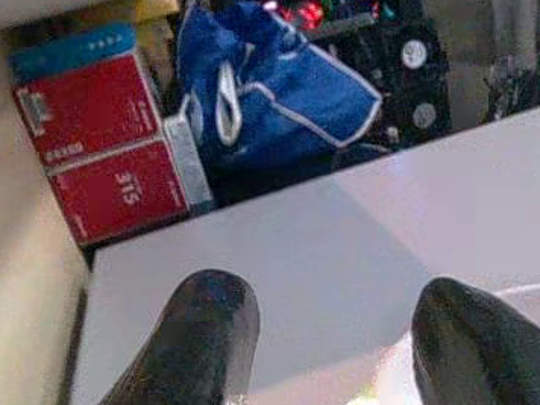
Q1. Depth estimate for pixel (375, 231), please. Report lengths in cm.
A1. 57.1 centimeters

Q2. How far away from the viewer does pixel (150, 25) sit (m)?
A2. 0.871 meters

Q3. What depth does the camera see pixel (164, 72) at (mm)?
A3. 893 millimeters

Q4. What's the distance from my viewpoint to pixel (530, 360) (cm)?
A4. 6.7 centimeters

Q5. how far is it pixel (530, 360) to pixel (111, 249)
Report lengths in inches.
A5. 26.7 inches

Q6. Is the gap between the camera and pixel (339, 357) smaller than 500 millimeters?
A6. Yes

